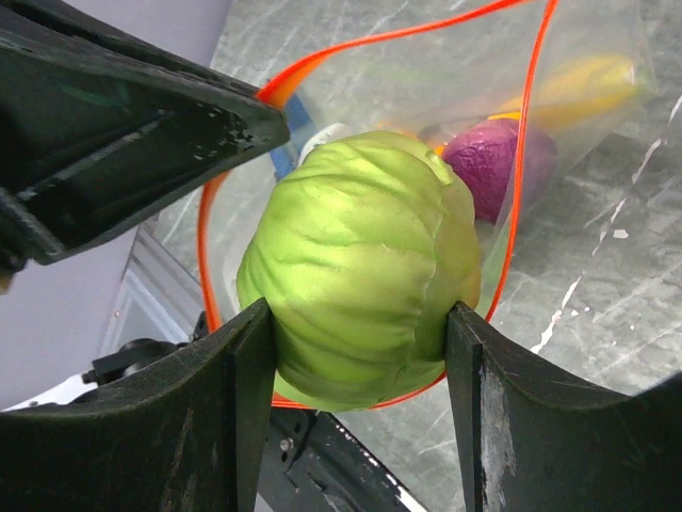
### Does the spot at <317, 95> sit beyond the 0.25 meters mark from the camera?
yes

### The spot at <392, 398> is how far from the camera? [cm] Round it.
I'd say 14 centimeters.

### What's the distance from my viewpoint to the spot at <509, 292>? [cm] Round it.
Maybe 33 centimeters.

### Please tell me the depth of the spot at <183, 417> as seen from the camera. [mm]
78 millimeters from the camera.

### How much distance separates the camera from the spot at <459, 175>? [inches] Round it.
Looks like 10 inches.

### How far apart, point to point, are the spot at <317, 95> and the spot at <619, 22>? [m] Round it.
roughly 0.27 meters

